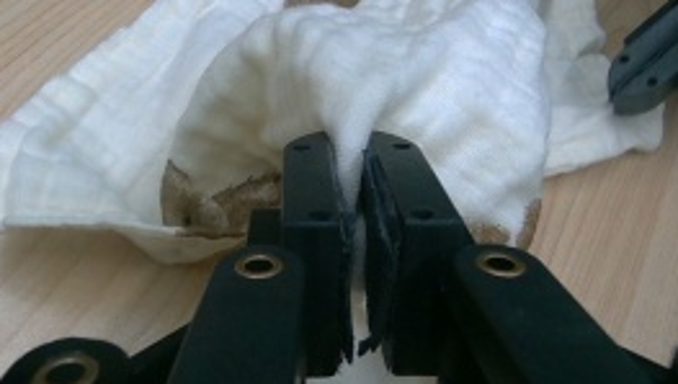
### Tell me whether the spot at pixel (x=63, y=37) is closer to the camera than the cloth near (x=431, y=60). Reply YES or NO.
NO

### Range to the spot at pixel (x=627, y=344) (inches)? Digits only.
6.8

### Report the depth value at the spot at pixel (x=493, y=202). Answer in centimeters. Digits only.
12.9

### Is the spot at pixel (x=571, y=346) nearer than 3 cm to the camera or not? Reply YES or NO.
NO

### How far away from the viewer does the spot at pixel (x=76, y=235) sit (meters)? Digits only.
0.148

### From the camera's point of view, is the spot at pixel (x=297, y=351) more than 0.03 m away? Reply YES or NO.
YES

